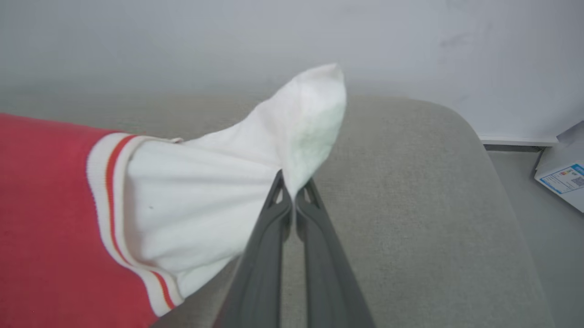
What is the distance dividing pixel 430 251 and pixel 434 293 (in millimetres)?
42

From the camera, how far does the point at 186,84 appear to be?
50.6 centimetres

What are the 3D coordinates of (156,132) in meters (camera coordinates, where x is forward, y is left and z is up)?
(0.316, 0.192, 0.041)

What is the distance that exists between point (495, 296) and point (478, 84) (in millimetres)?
461

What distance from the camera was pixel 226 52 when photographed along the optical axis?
0.437m

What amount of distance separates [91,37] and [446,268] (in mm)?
675

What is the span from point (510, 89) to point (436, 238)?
49.8 cm

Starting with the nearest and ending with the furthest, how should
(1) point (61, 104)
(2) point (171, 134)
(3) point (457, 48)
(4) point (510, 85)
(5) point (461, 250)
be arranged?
(5) point (461, 250) < (2) point (171, 134) < (1) point (61, 104) < (3) point (457, 48) < (4) point (510, 85)

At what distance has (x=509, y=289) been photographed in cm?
22.4

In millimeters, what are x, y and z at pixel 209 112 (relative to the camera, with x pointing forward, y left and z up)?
(342, 124, 75)

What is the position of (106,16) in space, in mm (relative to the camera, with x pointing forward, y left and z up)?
(375, 323, 256)

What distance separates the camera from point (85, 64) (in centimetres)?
45.7

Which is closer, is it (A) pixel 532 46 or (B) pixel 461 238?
(B) pixel 461 238

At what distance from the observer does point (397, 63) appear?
1.477 ft

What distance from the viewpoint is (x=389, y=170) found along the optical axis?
29.1cm

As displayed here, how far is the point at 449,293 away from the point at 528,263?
4.54 inches

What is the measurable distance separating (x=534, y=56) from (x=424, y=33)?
25.2cm

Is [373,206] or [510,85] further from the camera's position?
[510,85]

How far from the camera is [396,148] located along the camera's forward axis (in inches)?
12.26

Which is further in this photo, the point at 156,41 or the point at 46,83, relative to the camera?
the point at 46,83

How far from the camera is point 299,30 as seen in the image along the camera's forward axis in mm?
399

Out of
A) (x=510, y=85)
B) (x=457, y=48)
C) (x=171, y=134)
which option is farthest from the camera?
(x=510, y=85)

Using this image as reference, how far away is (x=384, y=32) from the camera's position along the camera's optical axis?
398 millimetres
